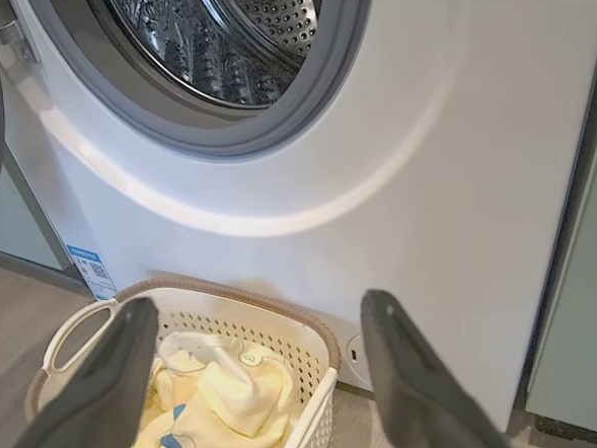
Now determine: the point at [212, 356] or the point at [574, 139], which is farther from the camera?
The point at [212, 356]
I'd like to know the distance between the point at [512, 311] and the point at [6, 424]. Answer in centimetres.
Around 64.1 centimetres
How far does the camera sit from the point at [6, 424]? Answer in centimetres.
Around 62.6 centimetres
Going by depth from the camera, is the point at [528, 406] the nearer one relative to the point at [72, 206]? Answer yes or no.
Yes
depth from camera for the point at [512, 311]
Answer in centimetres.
Around 39.4 centimetres
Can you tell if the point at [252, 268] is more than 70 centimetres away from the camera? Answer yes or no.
No
